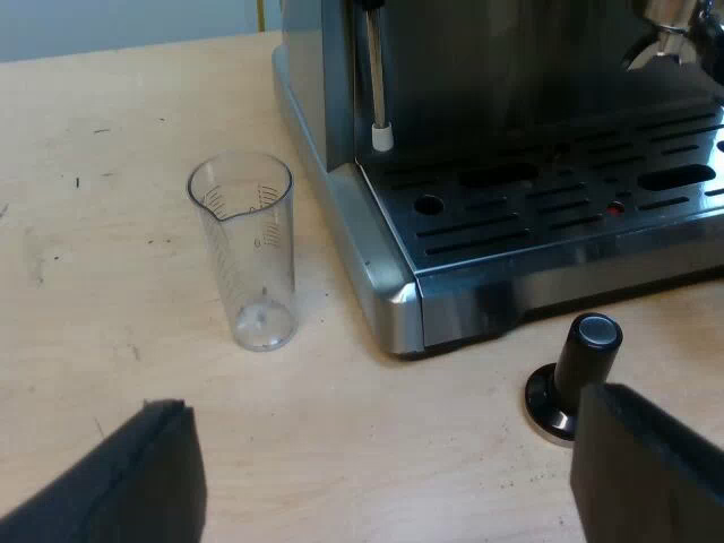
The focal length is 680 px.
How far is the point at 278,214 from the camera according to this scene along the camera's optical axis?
0.34 meters

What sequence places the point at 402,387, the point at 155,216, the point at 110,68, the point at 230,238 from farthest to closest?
1. the point at 110,68
2. the point at 155,216
3. the point at 402,387
4. the point at 230,238

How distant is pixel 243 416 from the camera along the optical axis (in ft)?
1.25

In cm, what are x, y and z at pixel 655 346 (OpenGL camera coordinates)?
(17.3, -3.5, -42.0)

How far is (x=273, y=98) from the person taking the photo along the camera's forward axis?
0.61 metres

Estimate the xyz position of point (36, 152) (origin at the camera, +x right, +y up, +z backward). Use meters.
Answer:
(-0.263, 0.108, -0.545)

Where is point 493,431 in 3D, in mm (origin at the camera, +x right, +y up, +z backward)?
(67, -78, -376)

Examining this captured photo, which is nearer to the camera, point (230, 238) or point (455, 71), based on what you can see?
point (230, 238)

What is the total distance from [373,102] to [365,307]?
0.395ft

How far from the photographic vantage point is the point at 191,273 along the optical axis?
1.495 feet

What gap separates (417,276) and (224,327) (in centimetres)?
12.9

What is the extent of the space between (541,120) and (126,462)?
1.441 ft

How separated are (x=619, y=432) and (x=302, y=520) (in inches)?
10.43

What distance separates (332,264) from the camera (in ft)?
1.52

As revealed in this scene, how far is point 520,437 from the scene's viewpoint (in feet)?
1.23

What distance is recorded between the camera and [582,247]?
1.314 feet

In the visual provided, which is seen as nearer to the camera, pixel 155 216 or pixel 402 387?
pixel 402 387

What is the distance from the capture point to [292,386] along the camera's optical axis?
39.4 centimetres

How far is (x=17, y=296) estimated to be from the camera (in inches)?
17.24

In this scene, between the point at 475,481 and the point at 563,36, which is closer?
the point at 475,481

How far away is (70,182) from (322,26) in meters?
0.24

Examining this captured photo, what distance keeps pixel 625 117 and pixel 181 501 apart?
1.536 ft

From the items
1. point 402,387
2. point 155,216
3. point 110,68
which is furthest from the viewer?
point 110,68
